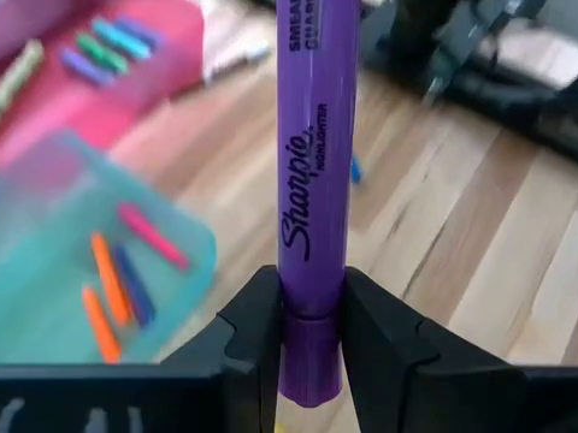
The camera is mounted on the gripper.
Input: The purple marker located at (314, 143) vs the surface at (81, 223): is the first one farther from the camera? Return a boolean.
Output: False
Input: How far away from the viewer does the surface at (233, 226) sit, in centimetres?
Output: 36cm.
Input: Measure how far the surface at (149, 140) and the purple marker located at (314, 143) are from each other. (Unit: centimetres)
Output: 36cm.
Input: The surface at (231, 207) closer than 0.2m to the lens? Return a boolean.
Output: False
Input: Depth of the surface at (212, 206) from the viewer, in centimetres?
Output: 37cm.
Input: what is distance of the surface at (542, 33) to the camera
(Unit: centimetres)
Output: 50cm.
